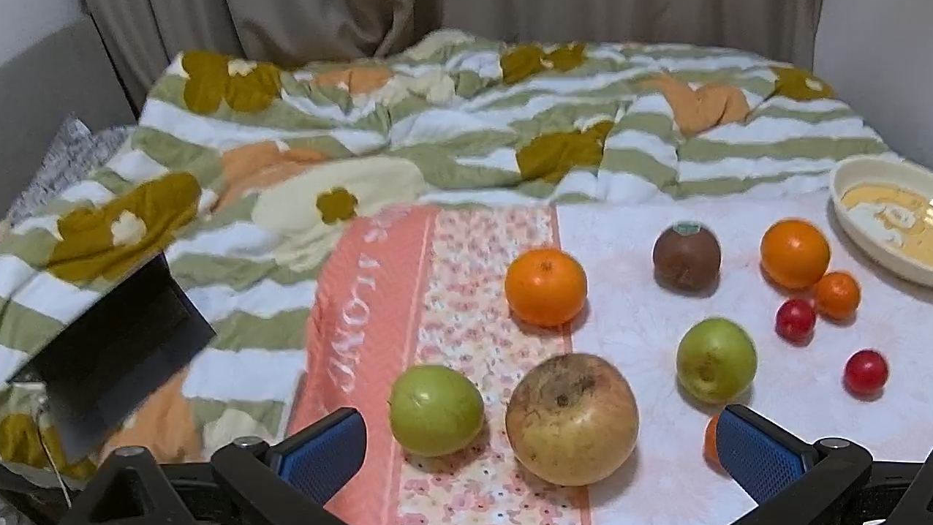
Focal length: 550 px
1. Answer right or left: where is the kiwi relative to the green apple at x=437, y=407 in the photo?
Right.
2. Is the green apple at x=437, y=407 wider than a width of 2.2 cm? Yes or no?
Yes.
3. The large yellow apple at x=571, y=418 doesn't move, so does the kiwi have to travel farther from the camera or closer to the camera to get to it?
Closer.
4. To put the green apple at x=437, y=407 at the kiwi, which way in the frame must it move? Answer with up or down.
Up.
5. Is the kiwi down or up from the large yellow apple at x=571, y=418, going by the image?
Up.
